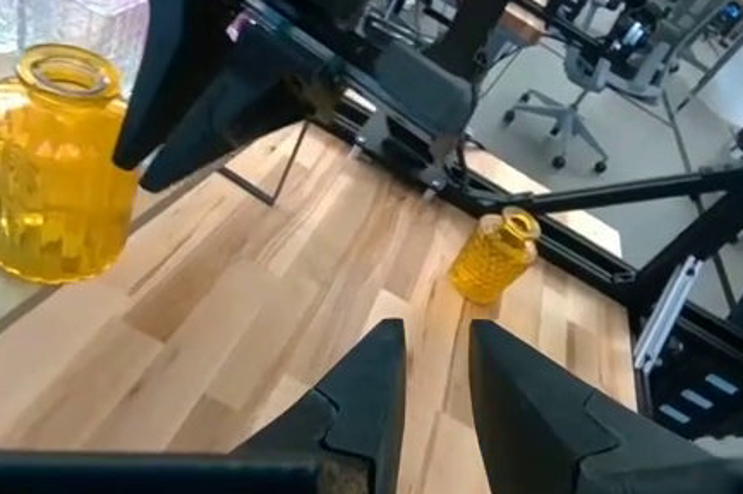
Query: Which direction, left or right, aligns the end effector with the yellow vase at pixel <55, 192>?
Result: Left.
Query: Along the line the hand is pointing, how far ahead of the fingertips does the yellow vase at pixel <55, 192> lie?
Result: Roughly 11.5 centimeters.
